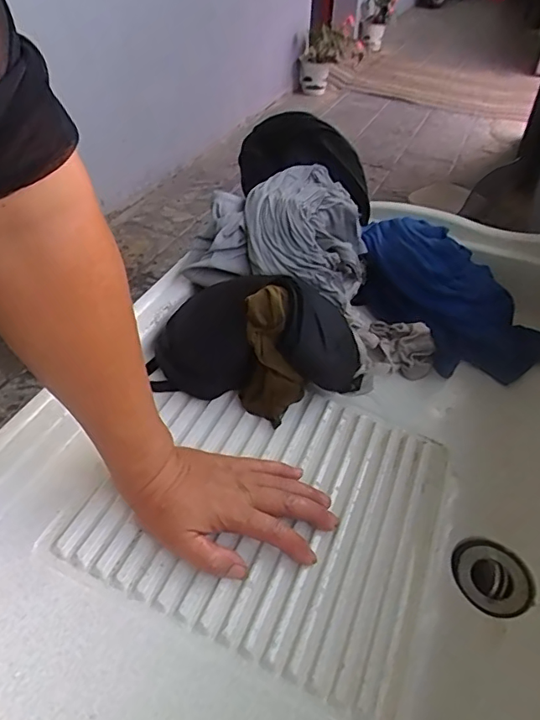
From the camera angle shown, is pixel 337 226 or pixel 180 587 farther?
pixel 337 226

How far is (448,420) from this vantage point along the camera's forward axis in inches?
22.14

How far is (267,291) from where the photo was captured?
1.525 ft

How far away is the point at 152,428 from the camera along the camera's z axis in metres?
0.39

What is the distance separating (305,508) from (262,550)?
0.05 m

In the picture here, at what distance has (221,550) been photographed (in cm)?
39.0

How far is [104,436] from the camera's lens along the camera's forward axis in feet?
1.18

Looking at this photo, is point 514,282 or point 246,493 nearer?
point 246,493

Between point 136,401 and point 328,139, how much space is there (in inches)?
17.05

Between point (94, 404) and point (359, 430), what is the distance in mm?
284

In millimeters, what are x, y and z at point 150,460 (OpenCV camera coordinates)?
(-88, 73, 386)

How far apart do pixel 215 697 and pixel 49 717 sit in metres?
0.10

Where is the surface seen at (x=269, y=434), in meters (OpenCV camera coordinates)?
(0.000, 0.072, 0.510)

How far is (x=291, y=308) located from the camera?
46.6 cm

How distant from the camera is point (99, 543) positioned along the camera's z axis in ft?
1.31

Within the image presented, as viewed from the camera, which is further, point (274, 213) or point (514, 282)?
point (514, 282)

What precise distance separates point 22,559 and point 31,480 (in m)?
0.06

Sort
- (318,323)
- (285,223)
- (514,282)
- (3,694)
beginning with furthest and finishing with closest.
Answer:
1. (514,282)
2. (285,223)
3. (318,323)
4. (3,694)

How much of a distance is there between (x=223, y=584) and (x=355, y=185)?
0.47 meters

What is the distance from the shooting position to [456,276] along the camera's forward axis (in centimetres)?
60.8

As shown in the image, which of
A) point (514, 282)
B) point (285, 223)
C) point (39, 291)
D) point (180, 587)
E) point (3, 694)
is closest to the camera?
point (39, 291)

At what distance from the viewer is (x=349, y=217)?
0.57 meters

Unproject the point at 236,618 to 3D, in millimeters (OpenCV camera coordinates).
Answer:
(-25, 187, 381)
